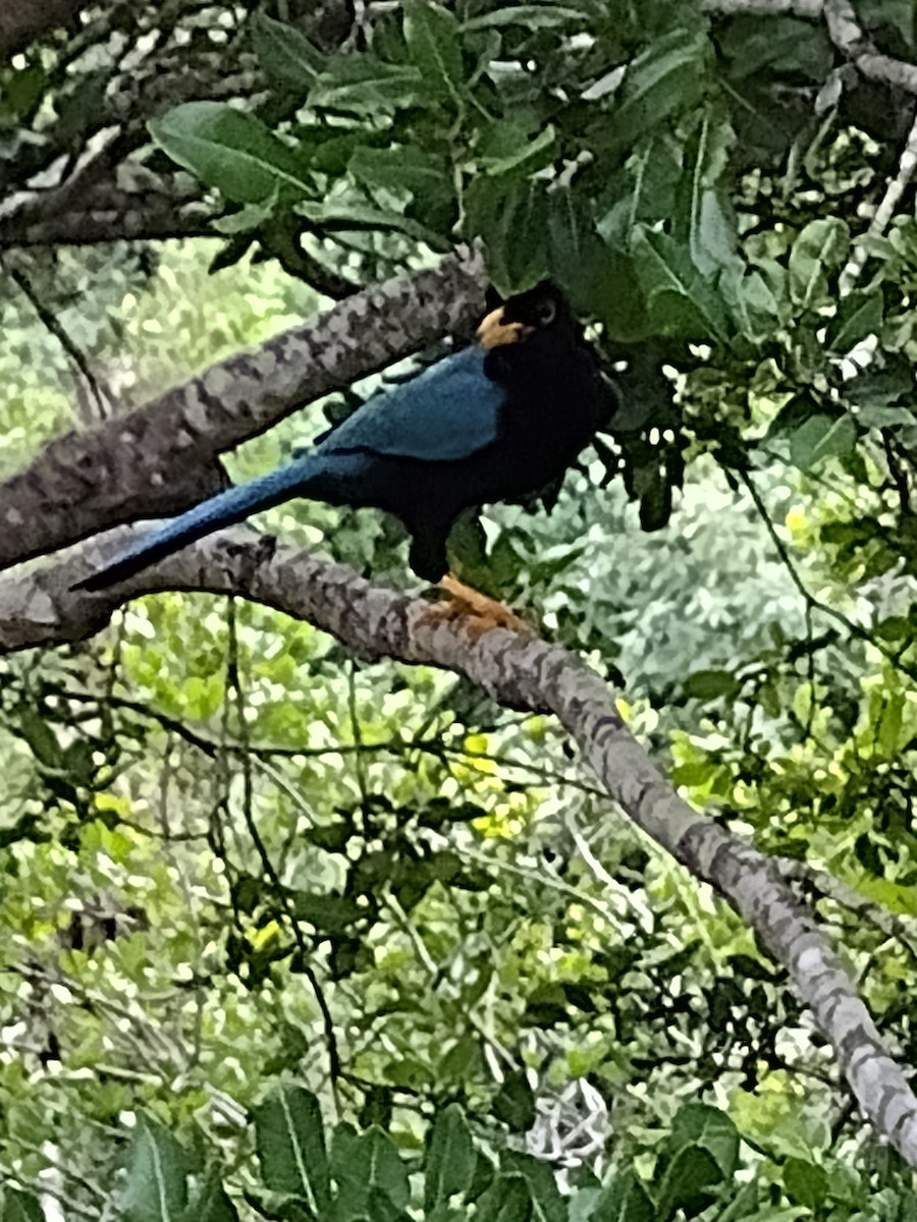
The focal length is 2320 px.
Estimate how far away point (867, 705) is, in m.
1.373
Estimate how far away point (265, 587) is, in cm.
137.7
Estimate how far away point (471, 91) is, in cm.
100.6
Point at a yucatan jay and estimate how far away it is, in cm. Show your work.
Pixel: (432, 440)
Edges: (84, 587), (597, 367)
Span in the image = √((597 - 84)² + (587 - 367)²) = 558 px
Real span ≈ 31.6 cm
Depth = focal length × real span / span in the image = 2320 × 31.6 / 558 = 131.4 cm
